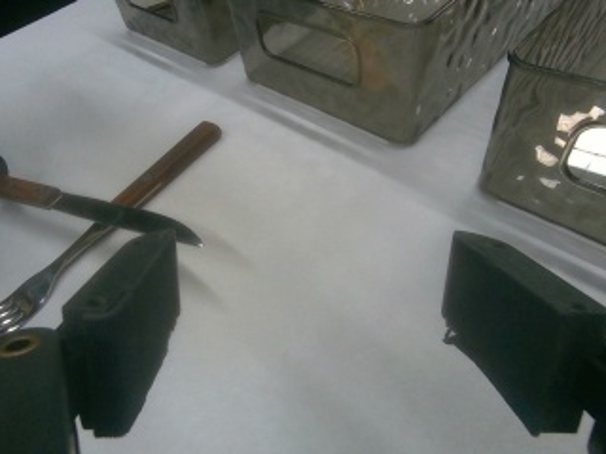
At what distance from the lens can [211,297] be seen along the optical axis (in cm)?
20.8

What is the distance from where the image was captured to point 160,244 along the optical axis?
86mm

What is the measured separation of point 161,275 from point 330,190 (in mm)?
168

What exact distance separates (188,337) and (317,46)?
0.181 meters

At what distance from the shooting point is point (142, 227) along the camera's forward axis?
0.217 meters

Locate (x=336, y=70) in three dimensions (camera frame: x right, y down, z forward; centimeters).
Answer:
(1.9, -9.4, 24.9)

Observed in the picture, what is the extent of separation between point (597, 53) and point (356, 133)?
16.9 centimetres

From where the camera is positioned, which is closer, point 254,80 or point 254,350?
point 254,350

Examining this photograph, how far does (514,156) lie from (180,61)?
283 millimetres

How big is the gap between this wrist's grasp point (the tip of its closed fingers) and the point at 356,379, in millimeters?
88

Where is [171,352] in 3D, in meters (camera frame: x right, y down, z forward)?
(-0.063, 0.060, 0.192)

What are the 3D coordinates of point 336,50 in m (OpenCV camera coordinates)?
(0.018, -0.101, 0.237)

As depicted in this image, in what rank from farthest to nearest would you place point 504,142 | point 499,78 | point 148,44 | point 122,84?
point 148,44 → point 122,84 → point 499,78 → point 504,142

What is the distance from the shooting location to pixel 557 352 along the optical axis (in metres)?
0.070

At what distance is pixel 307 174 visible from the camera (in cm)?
25.3

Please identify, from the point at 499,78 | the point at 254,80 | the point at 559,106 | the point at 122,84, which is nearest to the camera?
the point at 559,106

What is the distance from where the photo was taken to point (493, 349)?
85 millimetres

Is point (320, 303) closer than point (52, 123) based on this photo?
Yes

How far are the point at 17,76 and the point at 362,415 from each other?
431 mm

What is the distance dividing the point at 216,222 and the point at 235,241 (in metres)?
0.019

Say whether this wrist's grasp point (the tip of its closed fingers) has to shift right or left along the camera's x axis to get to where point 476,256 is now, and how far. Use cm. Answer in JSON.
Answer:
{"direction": "right", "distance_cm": 3.5}

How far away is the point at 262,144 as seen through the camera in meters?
0.275

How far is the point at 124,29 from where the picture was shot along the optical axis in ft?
1.341

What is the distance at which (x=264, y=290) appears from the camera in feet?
0.680

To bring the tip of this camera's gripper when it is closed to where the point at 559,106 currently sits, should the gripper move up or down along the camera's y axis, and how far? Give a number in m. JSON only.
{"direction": "up", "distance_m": 0.056}

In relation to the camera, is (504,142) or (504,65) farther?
(504,65)

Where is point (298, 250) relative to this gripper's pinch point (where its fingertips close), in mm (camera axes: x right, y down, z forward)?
(-4, 4, 107)
